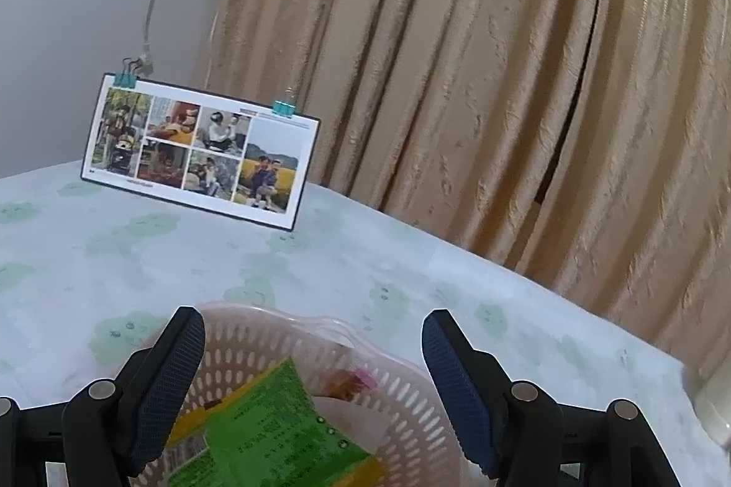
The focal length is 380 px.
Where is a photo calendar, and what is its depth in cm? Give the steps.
Position in the image: (202, 152)
Opposite edges: (185, 204), (212, 95)
Span in the image = √((212 - 185)² + (204 - 95)²) = 112 px
Actual span ≈ 14.0 cm
Distance from the camera = focal length × actual span / span in the image = 380 × 14.0 / 112 = 47.5 cm
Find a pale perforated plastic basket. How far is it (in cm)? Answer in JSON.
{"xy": [261, 339], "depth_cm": 21.7}
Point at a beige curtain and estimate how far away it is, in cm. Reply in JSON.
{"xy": [528, 41], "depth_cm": 70.3}
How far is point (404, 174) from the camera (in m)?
0.905
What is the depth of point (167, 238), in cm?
38.5
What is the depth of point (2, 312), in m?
0.216
